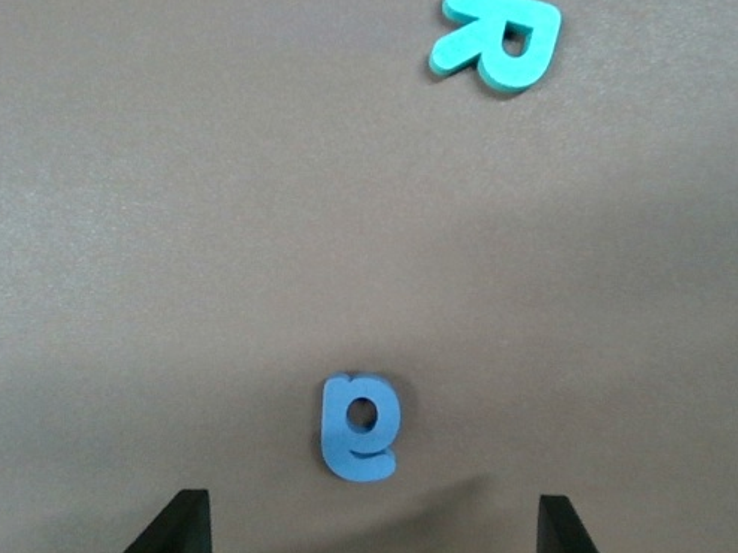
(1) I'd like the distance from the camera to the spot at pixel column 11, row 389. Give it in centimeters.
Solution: 18.3cm
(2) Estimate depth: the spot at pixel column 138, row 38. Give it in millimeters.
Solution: 175mm
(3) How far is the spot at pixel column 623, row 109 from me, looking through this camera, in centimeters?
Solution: 17.3cm
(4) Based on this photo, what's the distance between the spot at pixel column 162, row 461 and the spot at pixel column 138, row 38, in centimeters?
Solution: 12.7cm
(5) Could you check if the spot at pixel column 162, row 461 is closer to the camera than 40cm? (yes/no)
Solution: yes
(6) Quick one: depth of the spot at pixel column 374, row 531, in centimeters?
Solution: 18.4cm
